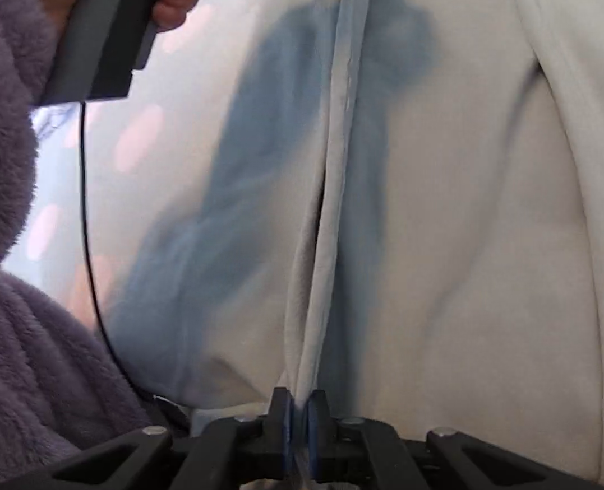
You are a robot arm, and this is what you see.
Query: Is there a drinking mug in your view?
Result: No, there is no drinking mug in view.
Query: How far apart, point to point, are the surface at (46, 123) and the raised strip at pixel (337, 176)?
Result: Roughly 563 mm
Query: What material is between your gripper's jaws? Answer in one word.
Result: Fabric
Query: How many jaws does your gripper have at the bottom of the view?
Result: Two jaws
